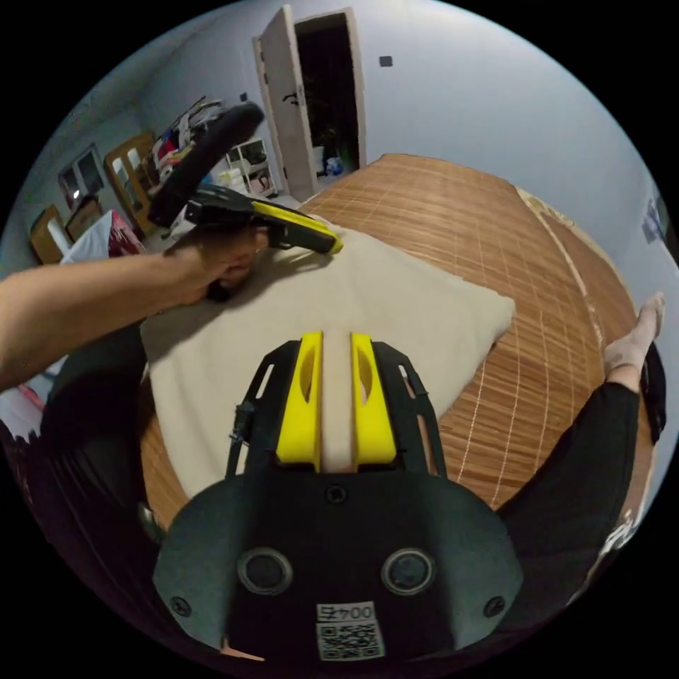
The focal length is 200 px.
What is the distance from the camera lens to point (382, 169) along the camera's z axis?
1.932ft

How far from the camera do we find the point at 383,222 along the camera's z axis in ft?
1.15

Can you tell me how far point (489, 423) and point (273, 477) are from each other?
219 mm

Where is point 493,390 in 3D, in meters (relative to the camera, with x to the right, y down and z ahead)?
(0.173, 0.052, 0.181)

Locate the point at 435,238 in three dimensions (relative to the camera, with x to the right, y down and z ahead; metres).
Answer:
(0.178, -0.201, 0.318)

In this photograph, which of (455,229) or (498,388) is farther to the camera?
(455,229)

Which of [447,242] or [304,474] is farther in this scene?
[447,242]

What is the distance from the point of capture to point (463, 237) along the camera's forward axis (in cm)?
32.2

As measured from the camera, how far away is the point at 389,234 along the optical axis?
0.33 m

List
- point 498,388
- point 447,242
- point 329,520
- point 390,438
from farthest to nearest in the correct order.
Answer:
point 447,242
point 498,388
point 390,438
point 329,520

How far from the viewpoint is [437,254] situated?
0.29 meters

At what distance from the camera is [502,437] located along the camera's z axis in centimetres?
15.7

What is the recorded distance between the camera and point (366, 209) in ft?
1.26

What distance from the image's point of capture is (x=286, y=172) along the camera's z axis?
5.513ft

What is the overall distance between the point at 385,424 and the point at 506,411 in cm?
20.2

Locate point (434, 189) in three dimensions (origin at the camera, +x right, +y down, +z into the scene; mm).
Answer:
(296, -492, 467)

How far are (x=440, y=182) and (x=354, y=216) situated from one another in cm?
47.0

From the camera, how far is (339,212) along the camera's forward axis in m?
0.38

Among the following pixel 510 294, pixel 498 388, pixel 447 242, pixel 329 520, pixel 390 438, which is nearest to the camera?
pixel 329 520

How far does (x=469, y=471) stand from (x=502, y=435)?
5.6 centimetres

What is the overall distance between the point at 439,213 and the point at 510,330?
0.33 m

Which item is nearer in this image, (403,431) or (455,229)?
(403,431)

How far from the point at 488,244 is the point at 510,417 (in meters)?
0.34
